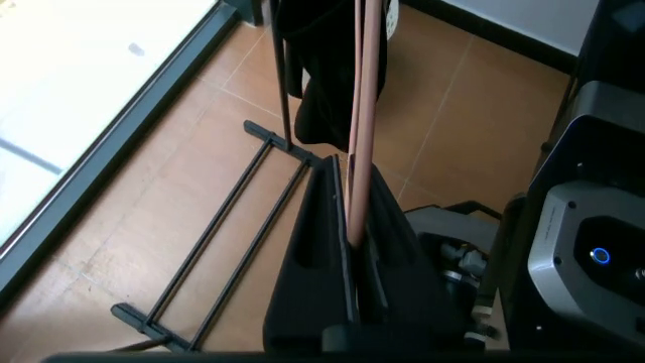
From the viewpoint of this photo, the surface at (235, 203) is 48.2in away.
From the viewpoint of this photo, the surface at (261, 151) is 50.4in away.
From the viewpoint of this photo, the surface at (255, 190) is 48.9in away.
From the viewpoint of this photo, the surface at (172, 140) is 51.4in away.
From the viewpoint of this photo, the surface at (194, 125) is 52.3in away.
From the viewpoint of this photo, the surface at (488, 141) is 52.1in away.
